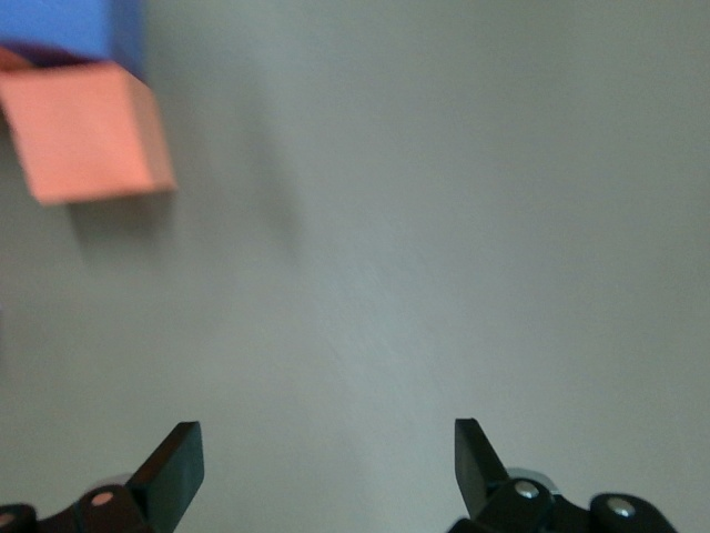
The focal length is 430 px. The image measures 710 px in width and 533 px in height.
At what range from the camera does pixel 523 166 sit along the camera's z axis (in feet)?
1.090

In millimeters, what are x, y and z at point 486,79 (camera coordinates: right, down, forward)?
(94, -138, 313)

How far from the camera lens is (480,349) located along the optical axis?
1.178 feet

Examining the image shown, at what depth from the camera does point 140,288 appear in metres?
0.298

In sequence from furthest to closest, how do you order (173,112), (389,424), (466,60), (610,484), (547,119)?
(610,484), (389,424), (547,119), (466,60), (173,112)

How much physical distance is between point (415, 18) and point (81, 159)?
0.230 metres

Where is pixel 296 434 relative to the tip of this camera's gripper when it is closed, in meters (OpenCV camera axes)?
(-0.038, 0.074, 0.180)

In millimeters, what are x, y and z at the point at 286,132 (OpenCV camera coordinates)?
(-49, -93, 295)

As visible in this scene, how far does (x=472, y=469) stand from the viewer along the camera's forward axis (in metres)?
0.125

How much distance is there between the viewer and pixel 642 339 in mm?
389

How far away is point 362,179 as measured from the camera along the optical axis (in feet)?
1.022

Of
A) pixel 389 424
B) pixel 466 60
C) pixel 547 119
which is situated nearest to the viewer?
pixel 466 60

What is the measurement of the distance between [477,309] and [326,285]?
0.126 metres

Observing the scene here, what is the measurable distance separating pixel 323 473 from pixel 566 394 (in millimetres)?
226

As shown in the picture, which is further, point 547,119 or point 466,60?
point 547,119

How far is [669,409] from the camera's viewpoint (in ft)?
1.352

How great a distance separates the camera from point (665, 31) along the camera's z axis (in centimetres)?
33.1

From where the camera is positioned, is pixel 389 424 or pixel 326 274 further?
pixel 389 424

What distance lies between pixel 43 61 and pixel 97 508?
0.773ft

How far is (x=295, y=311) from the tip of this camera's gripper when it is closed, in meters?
0.165

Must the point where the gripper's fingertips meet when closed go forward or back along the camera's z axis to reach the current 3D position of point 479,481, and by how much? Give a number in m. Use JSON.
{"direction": "back", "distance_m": 0.046}

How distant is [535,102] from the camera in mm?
323

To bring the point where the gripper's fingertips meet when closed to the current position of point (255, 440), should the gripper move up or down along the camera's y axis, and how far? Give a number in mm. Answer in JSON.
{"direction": "down", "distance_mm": 76}

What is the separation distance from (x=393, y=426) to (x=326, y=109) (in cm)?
25.6

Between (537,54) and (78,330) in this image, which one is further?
(537,54)

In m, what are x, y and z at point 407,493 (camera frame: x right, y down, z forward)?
(0.044, 0.198, 0.376)

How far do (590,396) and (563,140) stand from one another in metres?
0.232
